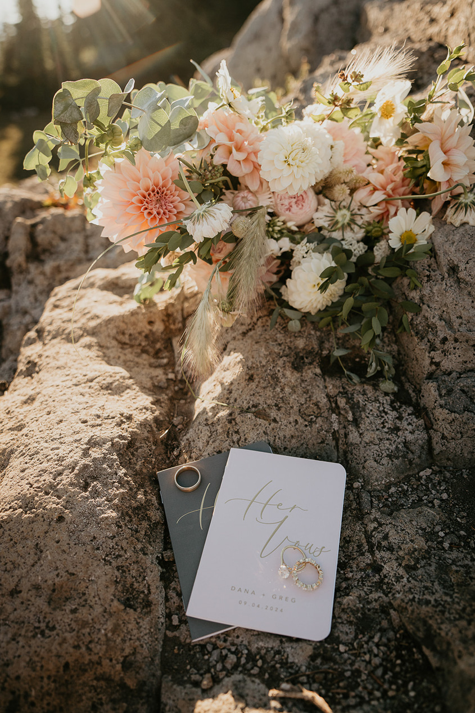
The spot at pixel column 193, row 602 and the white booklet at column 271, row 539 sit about 7.1 centimetres from each other.
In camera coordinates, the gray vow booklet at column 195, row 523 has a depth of 39.5 centimetres.
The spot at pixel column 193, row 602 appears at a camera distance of 35.8 centimetres.
